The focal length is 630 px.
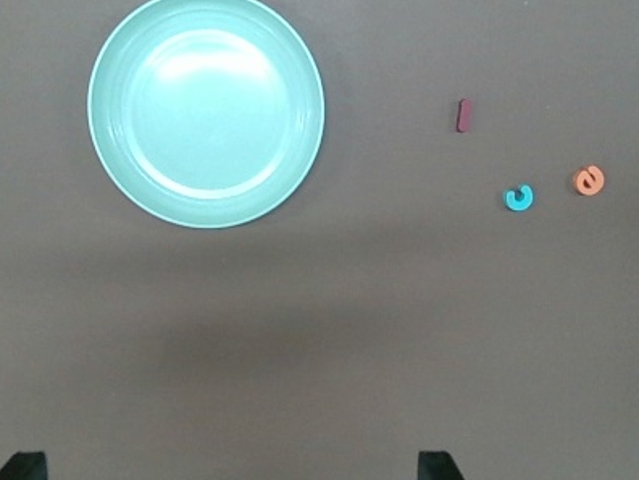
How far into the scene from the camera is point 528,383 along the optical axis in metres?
0.63

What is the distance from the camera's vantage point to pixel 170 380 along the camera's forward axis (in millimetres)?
587

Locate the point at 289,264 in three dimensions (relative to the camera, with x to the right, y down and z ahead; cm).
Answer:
(-2.8, 2.2, 57.6)

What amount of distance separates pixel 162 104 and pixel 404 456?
409 millimetres

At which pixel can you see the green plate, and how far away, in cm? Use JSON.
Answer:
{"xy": [207, 109], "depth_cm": 53.4}

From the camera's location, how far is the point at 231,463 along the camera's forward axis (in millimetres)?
611

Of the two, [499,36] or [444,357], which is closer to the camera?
[499,36]

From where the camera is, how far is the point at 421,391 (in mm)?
616

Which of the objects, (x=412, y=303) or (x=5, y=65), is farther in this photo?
(x=412, y=303)

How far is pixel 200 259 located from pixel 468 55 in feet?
0.98

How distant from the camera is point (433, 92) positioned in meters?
0.56

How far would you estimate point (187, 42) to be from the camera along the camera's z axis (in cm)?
52.0

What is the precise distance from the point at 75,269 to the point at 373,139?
0.965 ft

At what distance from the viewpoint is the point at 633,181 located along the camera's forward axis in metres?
0.59

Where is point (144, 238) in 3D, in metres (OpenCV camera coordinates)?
(-0.159, -0.002, 0.557)

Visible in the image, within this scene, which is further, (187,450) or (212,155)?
(187,450)

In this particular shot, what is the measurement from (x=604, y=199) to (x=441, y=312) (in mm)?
182

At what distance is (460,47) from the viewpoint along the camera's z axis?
0.55 m
